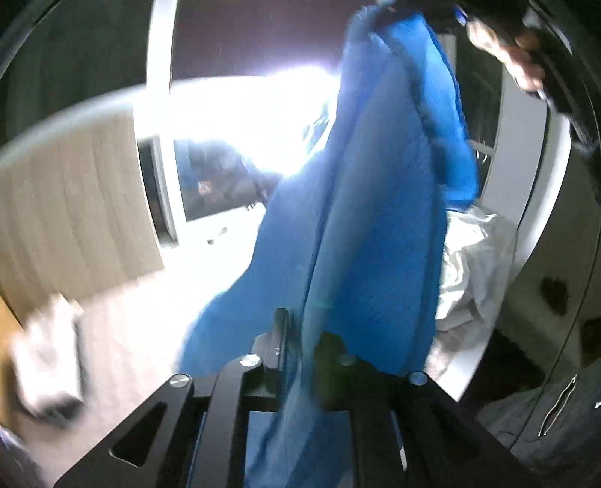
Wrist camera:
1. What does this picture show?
A black two-jawed gripper at a hanging piece of blue cloth, in a room with a bright light glaring in the background.
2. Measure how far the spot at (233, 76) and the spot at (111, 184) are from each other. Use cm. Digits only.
36.5
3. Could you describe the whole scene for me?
A black gripper reaches into the view from the bottom, with a large piece of blue fabric hanging between its jaws. A hand in a dark sleeve or device is visible at the upper right, and a very bright light glares behind the cloth. A pale surface, a light wood-look panel and a whitish bundle are on the left, with shiny silvery material on the right.
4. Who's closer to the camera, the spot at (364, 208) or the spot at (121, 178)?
spot at (364, 208)
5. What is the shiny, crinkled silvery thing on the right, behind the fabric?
Crinkled plastic or foil-like material
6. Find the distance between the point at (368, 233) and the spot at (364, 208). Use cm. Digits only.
1.0
